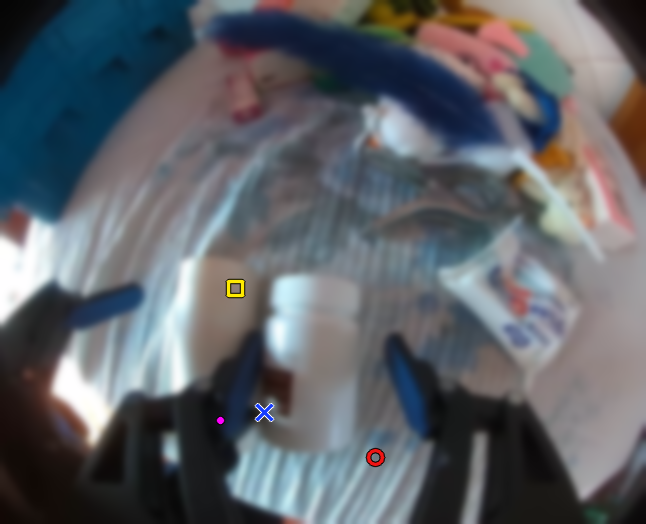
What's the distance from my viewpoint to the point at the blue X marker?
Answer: 0.102 meters
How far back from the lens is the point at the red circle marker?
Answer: 0.119 meters
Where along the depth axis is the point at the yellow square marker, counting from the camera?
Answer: 0.123 meters
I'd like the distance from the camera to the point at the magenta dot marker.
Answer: 0.064 meters
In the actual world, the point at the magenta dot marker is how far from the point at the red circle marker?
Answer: 0.109 meters
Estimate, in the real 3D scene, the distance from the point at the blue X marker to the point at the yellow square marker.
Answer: 0.064 meters
